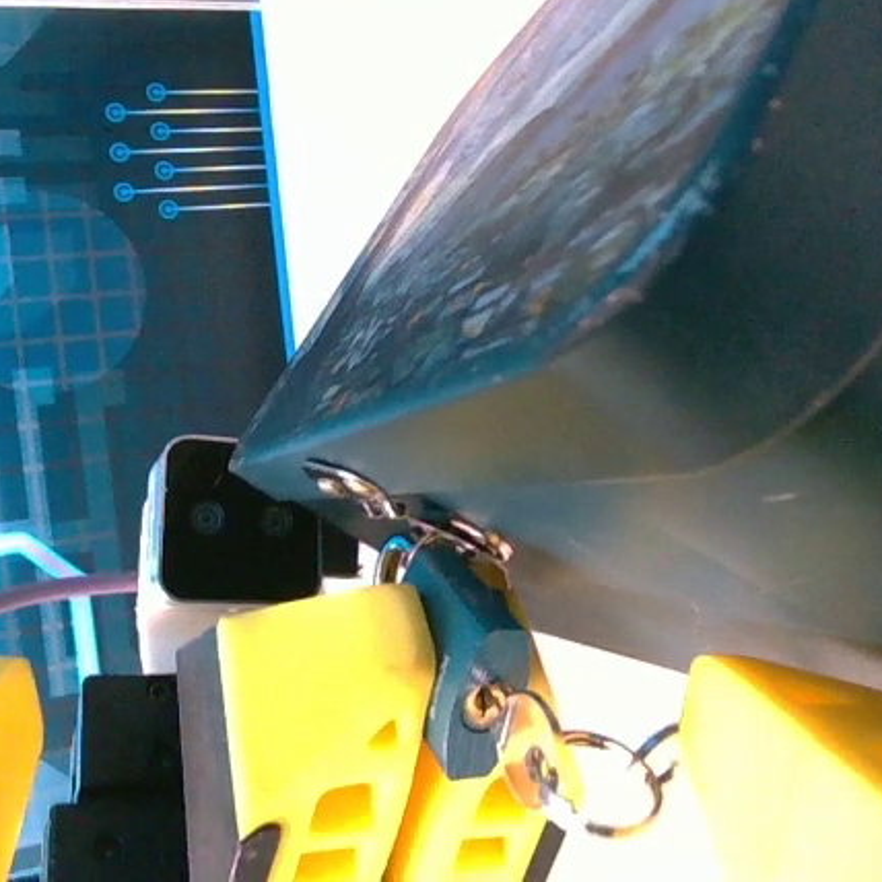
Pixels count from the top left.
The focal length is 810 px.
Q: A cursor meant for the clasp at pixel column 374, row 499 was placed on the key at pixel column 526, row 777 by mistake. Which direction, as seen in this photo, corrects it: left or right?
A: left
Q: If a level laser beam moves downward across the image from its top, which of the clasp at pixel column 374, row 499 or the padlock at pixel column 464, row 660 does it cross first?
A: the clasp
Q: If this photo were flipped top to bottom, would the key at pixel column 526, row 777 appear to the left or right of the clasp at pixel column 374, row 499?
A: right
